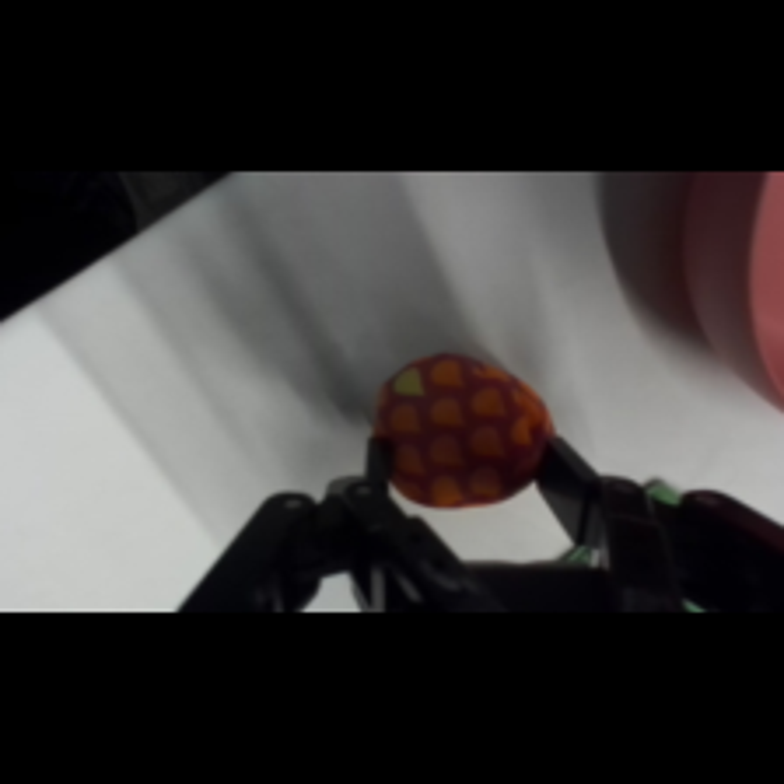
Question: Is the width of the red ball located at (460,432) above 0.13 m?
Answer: no

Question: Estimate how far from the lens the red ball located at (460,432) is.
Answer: 144 mm

